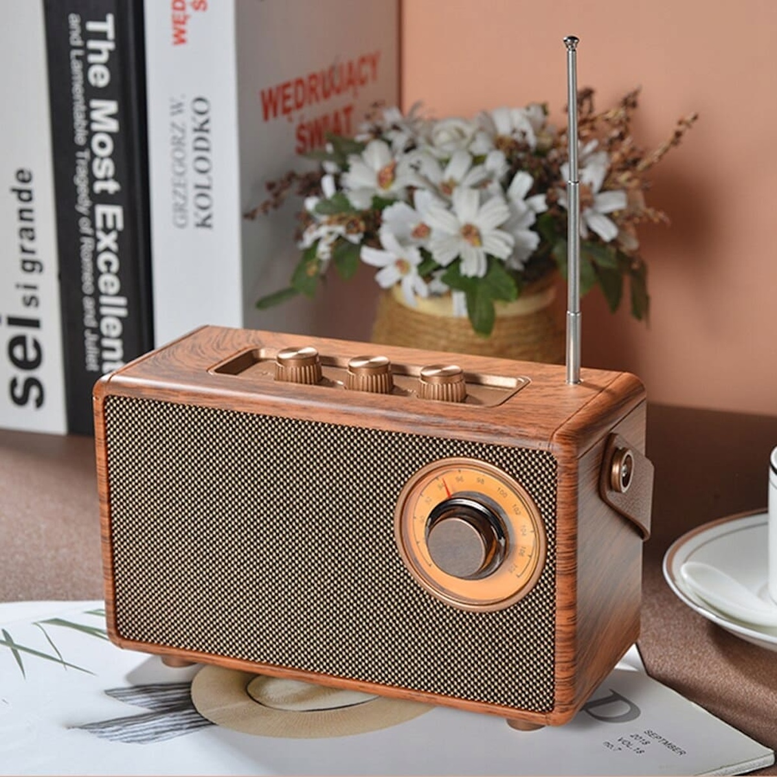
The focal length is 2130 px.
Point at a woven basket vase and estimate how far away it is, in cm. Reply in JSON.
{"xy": [458, 333], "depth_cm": 111.5}
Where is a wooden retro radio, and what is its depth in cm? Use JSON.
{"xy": [374, 518], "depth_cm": 81.4}
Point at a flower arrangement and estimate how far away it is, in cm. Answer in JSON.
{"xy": [476, 204], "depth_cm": 107.1}
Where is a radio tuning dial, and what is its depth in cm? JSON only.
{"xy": [470, 533], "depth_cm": 80.0}
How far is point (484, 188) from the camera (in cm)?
108.9
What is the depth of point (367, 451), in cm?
80.7
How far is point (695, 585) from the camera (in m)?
0.902
